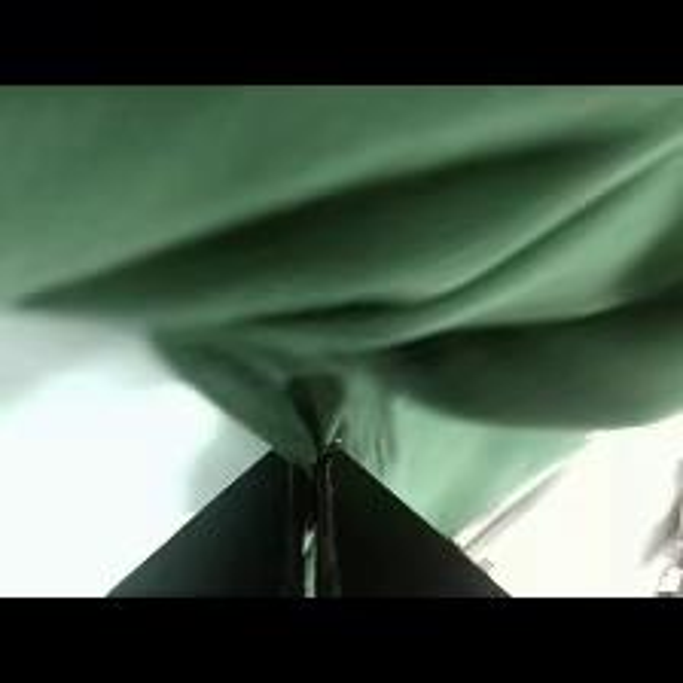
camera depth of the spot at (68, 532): 17 centimeters
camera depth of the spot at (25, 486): 16 centimeters
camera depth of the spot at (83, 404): 16 centimeters
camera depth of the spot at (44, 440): 16 centimeters
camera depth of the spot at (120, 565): 18 centimeters
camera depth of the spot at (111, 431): 17 centimeters
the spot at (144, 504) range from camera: 18 centimeters
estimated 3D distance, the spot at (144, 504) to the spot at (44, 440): 3 centimeters
